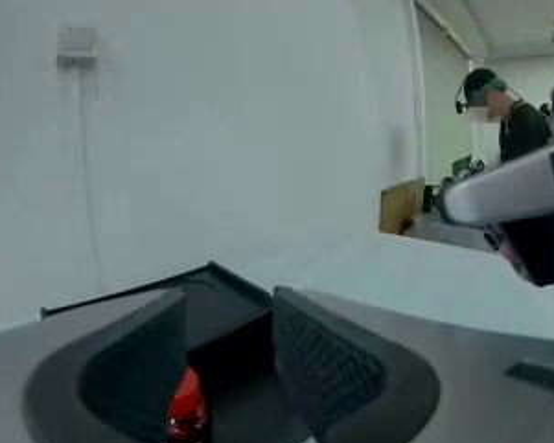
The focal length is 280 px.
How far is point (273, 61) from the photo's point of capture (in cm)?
79.2

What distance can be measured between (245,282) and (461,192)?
0.923 ft

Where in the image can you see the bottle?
[184, 420]

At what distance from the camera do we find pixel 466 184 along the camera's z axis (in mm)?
142

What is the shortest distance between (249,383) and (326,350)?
0.875 ft

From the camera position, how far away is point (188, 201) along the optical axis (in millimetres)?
687

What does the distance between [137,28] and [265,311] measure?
2.108ft

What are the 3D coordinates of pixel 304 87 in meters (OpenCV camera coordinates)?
(0.112, -0.471, 0.919)

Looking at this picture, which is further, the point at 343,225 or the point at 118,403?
the point at 343,225

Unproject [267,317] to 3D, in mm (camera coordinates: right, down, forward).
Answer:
(-9, 112, 330)

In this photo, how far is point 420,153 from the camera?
72.46 inches

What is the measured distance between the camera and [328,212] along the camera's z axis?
1.150 metres

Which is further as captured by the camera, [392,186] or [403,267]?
[392,186]

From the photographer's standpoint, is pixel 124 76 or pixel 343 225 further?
pixel 343 225

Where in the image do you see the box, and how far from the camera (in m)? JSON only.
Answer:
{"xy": [230, 311], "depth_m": 0.328}

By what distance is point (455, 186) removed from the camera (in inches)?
5.78

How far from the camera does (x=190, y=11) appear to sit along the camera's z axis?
1.841ft

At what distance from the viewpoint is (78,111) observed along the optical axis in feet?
1.469

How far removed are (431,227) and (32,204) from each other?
70.31 inches
